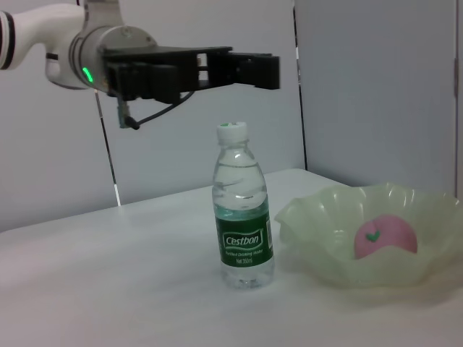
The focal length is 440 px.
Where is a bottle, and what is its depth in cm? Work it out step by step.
Position in the image: (240, 199)
Edges: (232, 123), (249, 288)
Span in the image = √((249 - 232)² + (288 - 123)²) = 166 px
Real span ≈ 17.9 cm
Distance = focal length · real span / span in the image = 440 · 17.9 / 166 = 47.4 cm
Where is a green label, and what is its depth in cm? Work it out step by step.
Position in the image: (244, 240)
Edges: (219, 244), (271, 238)
Span in the image = √((271 - 219)² + (244 - 238)²) = 52 px
Real span ≈ 5.6 cm
Distance = focal length · real span / span in the image = 440 · 5.6 / 52 = 47.4 cm
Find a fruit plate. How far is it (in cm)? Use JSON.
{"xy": [320, 223], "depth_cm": 56.4}
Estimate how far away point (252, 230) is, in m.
0.457
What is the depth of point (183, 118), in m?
0.852
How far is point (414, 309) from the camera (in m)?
0.411
